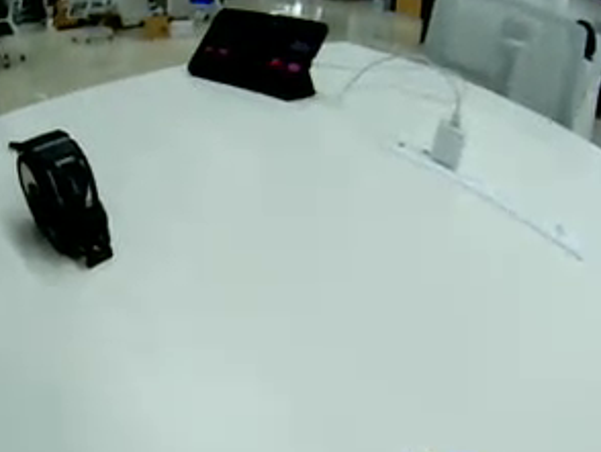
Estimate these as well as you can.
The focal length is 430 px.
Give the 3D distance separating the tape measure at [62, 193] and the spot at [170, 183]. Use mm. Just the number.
131
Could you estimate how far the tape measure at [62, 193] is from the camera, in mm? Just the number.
282
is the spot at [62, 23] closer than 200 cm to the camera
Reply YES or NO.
NO
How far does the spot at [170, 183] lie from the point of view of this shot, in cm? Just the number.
40.3
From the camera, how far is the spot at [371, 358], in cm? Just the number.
25.7
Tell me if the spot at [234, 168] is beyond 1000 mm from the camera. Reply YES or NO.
NO
